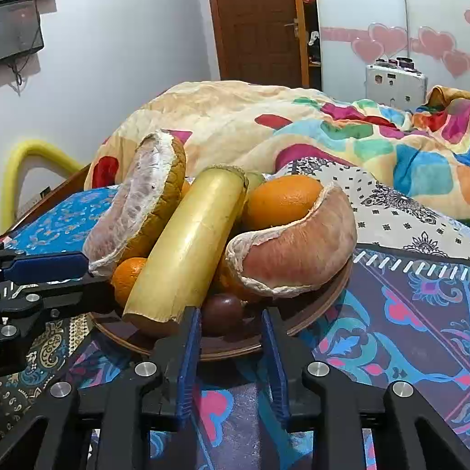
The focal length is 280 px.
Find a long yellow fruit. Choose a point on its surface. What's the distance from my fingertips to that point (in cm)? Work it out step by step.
Where the fingertips would meet: pixel (230, 326), depth ≈ 12.9 cm
Long yellow fruit: pixel (174, 280), depth ≈ 12.7 cm
Ahead = object depth − fingertip depth = 12.7 − 12.9 = -0.2 cm
Right of the fingertips ≈ -2.6 cm
Down from the fingertips ≈ -2.2 cm
Total distance = √(ahead² + right² + down²) = √((-0.2)² + (-2.6)² + (-2.2)²) = 3.4 cm
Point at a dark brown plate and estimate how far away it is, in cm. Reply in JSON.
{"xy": [300, 311], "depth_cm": 14.2}
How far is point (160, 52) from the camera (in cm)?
168.0
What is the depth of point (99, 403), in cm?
6.5
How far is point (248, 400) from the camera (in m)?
0.123
